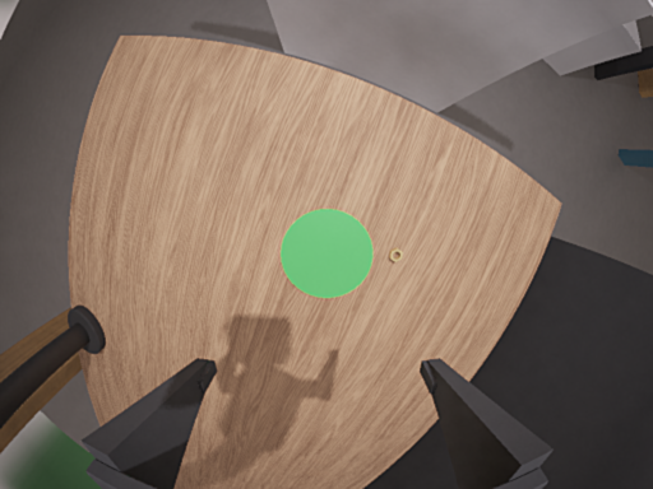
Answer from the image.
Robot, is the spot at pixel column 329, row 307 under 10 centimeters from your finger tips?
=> no
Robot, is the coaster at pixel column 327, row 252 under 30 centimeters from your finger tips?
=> yes
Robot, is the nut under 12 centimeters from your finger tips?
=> no
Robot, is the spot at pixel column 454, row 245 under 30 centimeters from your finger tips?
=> yes
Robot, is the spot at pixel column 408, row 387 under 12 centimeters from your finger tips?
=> no
